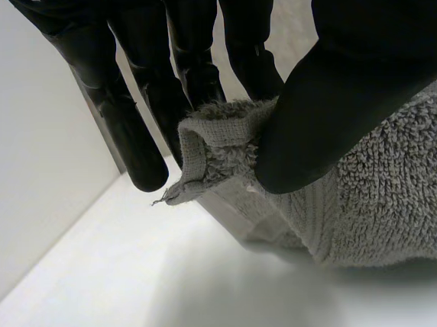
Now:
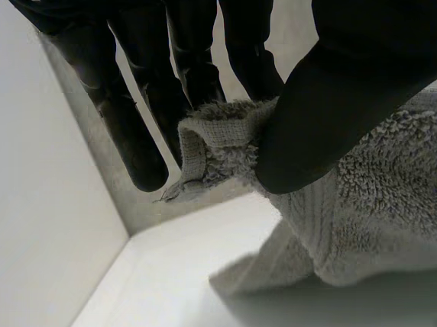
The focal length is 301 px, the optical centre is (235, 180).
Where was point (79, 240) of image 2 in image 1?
[60, 166]
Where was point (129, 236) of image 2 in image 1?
[120, 173]
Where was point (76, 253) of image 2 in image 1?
[57, 179]
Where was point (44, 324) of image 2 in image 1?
[16, 244]
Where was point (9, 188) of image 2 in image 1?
out of view
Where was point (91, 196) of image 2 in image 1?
[75, 124]
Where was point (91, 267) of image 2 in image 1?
[74, 196]
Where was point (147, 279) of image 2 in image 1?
[133, 207]
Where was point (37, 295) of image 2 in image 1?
[8, 214]
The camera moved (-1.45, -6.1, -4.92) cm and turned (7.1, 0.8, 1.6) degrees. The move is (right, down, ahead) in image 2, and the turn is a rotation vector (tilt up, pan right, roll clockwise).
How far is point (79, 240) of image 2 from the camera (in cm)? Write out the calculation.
Same point in image 1: (60, 166)
Lens distortion: small
Corrected for the turn = (60, 166) rotated by (-7.1, -0.8, -1.6) degrees = (54, 208)
Shift in y = 208 − 240 = -32 px
Pixels from centre = 208 − 180 = 28 px
Depth = (focal length × move down − pixels from centre × move ahead) ÷ shift = (301 × (-6.1) − 28 × (-4.92)) ÷ (-32) = (-1836.1 − (-137.76)) ÷ (-32) = -1698.34 ÷ (-32) = 53.1 cm
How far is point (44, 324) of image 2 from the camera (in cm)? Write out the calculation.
Same point in image 1: (16, 244)
Lens distortion: small
Corrected for the turn = (16, 244) rotated by (-7.1, -0.8, -1.6) degrees = (4, 292)
Shift in x = 4 − 44 = -40 px
Pixels from centre = 4 − 235 = -231 px
Depth = (focal length × move right − pixels from centre × move ahead) ÷ shift = (301 × (-1.45) − (-231) × (-4.92)) ÷ (-40) = (-436.45 − 1136.52) ÷ (-40) = -1572.97 ÷ (-40) = 39.3 cm
